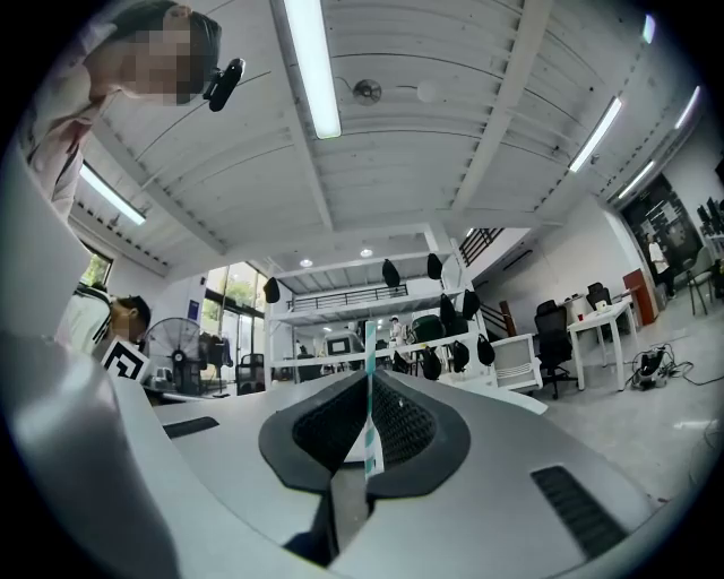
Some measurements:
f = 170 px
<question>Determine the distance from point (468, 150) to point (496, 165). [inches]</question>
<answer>21.8 in.</answer>
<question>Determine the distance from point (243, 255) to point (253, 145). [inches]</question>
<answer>68.6 in.</answer>
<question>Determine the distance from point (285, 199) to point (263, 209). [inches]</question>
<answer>14.9 in.</answer>
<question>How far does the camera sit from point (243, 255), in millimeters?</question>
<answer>2409 mm.</answer>
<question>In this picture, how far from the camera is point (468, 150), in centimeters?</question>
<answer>153.3 cm.</answer>
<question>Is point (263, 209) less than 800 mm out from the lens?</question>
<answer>No.</answer>
